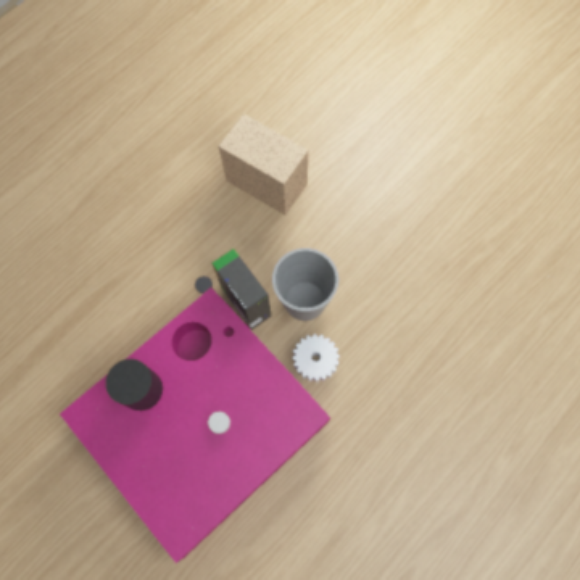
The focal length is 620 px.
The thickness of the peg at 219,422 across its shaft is 20 mm.
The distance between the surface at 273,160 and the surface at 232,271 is 136 mm.
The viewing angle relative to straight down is 18°.
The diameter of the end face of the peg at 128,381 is 43 mm.
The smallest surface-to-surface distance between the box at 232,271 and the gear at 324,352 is 46 mm.
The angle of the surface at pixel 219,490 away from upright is 90°.
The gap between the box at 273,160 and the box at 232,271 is 91 mm.
